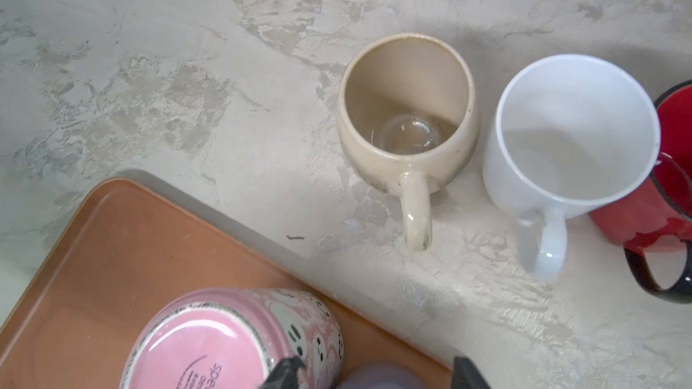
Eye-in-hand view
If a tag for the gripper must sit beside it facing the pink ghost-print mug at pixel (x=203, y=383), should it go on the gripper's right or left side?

left

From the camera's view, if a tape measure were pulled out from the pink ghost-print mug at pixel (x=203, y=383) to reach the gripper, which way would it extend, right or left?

right

